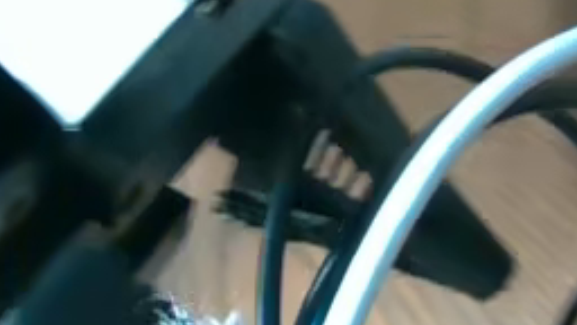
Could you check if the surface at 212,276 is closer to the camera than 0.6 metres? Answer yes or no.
Yes.
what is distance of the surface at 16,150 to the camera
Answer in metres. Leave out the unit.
0.130
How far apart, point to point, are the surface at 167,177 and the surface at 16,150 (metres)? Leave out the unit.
0.031
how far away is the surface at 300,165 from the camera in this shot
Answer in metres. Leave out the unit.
0.171
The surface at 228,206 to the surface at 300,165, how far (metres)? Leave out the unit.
0.034
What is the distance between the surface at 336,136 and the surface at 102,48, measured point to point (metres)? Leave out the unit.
0.080
